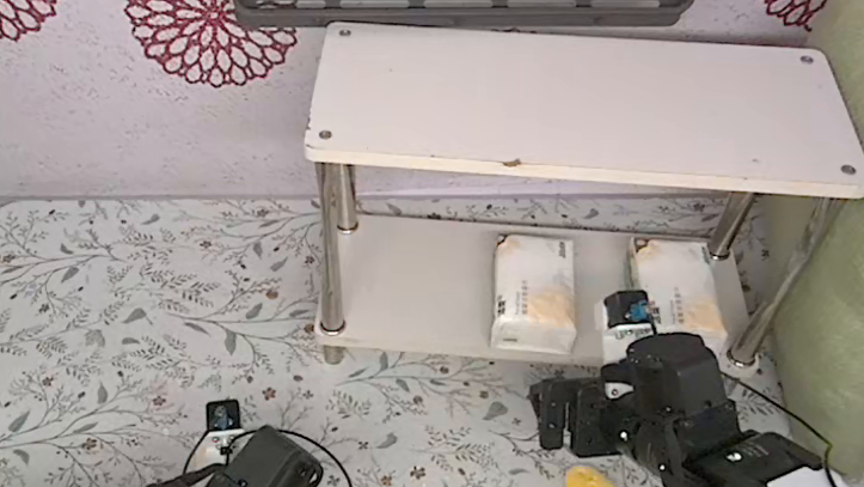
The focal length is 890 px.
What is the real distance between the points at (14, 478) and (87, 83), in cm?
49.6
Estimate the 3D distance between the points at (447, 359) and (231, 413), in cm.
34.6
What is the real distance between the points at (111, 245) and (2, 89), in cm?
24.0
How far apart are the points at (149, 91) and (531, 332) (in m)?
0.57
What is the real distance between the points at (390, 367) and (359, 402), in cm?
6.3
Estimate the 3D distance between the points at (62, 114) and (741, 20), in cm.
86.5
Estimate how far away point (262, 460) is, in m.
0.70
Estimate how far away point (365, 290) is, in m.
1.05
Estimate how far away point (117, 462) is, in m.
0.99
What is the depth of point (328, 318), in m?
1.01
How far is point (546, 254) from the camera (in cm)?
102.5
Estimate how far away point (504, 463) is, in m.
0.99
